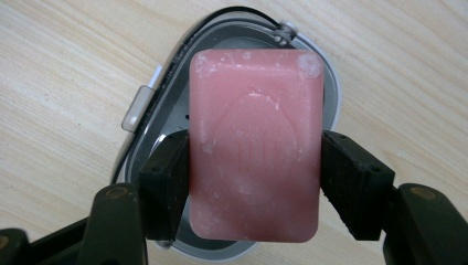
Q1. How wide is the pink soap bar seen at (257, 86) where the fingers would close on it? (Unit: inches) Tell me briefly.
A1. Width-wise, the pink soap bar seen at (257, 86) comes in at 1.8 in.

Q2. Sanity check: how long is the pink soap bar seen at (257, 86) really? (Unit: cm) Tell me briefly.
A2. The physical length of the pink soap bar seen at (257, 86) comes to roughly 6.6 cm.

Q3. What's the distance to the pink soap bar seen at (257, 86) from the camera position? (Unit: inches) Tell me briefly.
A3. The pink soap bar seen at (257, 86) sits 3.2 in from the camera.

